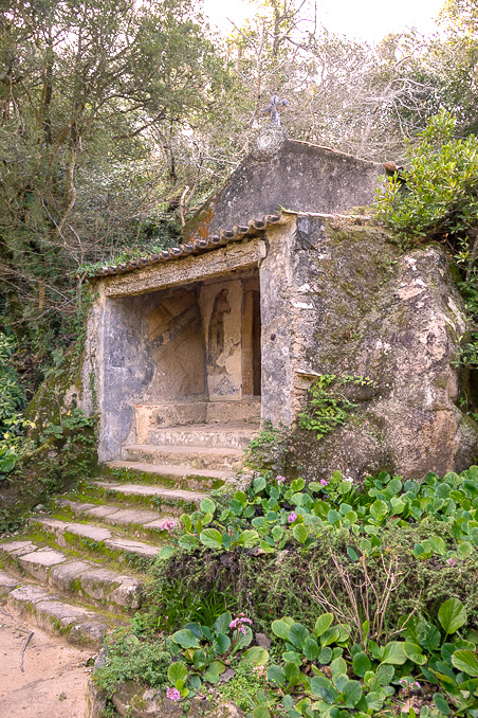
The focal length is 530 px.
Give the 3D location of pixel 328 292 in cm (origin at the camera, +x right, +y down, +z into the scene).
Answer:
(91, -68, 537)

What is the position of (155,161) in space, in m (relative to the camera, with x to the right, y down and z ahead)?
(-1.75, -4.17, 11.11)

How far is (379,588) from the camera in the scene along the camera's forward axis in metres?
3.25

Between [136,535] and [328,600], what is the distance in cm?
233

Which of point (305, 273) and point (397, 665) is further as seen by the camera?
point (305, 273)

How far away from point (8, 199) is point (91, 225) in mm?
1375

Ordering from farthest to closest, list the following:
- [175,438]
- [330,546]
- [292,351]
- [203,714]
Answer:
1. [175,438]
2. [292,351]
3. [330,546]
4. [203,714]

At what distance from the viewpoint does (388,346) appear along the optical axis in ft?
17.1

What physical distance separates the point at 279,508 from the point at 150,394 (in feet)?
12.3

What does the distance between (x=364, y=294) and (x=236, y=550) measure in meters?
3.03

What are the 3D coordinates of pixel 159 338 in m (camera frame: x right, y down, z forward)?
(-1.19, -0.31, 7.84)

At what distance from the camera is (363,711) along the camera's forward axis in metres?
2.63

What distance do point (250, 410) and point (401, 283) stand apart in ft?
10.6

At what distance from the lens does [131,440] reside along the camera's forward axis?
290 inches

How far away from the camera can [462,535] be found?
11.5 ft

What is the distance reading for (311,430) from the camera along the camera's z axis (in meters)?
5.11

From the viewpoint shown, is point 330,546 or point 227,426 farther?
point 227,426

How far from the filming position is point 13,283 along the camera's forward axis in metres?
9.27

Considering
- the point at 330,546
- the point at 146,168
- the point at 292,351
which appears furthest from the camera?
the point at 146,168

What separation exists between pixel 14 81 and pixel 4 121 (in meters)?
0.78

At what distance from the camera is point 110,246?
9.54 meters

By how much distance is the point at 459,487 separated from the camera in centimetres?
442

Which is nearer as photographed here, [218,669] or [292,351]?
[218,669]
